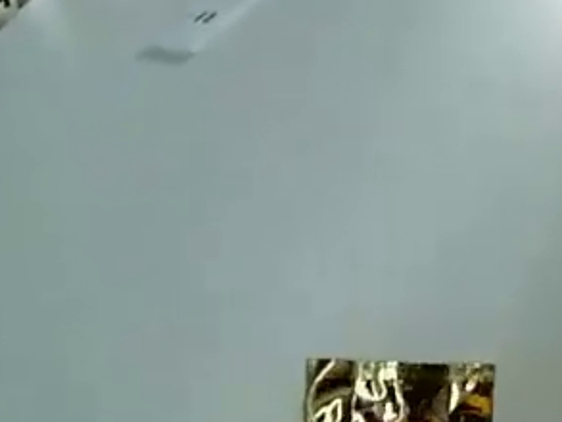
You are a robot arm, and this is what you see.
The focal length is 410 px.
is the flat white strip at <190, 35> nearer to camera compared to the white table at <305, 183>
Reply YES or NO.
NO
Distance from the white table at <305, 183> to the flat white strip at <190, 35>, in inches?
about 6.5 in
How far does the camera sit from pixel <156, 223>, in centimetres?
about 18.5 cm
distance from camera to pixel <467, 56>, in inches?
about 7.4 in
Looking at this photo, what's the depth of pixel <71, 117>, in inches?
about 10.2 in
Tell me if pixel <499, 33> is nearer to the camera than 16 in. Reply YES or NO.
YES
